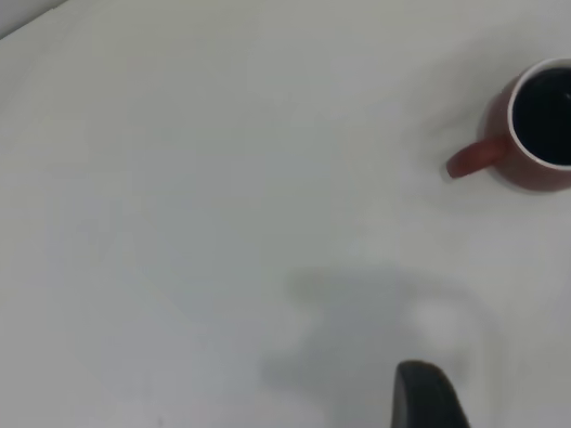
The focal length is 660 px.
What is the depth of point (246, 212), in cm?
59.5
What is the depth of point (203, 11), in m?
0.61
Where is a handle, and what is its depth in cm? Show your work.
Pixel: (479, 156)
Edges: (446, 168), (511, 143)
Size in pixels = √((511 - 446)² + (168 - 143)²) = 70 px
Physical size ≈ 5.2 cm
Depth = focal length · physical size / size in pixels = 660 · 5.2 / 70 = 49.0 cm
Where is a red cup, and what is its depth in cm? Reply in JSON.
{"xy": [501, 151], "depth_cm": 48.2}
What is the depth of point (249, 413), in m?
0.59
